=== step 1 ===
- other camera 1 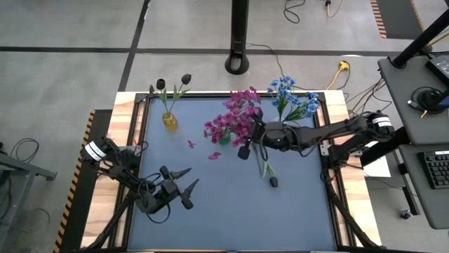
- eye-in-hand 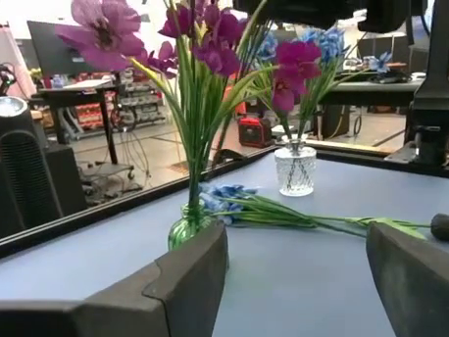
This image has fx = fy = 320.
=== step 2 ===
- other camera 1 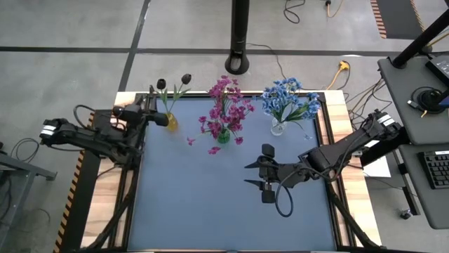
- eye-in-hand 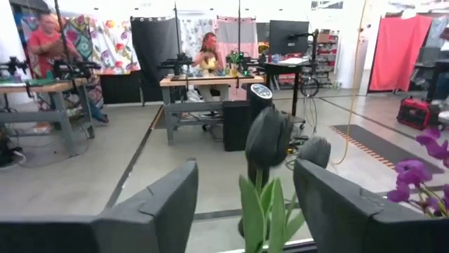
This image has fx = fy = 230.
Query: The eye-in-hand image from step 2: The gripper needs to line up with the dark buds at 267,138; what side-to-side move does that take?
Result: 19 millimeters right.
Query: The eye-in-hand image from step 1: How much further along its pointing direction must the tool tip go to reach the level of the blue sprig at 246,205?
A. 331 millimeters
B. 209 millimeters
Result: A.
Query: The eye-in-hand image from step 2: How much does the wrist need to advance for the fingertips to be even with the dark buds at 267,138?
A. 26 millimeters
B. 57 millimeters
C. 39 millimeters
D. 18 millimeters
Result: B.
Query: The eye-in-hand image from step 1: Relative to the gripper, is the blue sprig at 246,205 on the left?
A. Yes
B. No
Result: A.
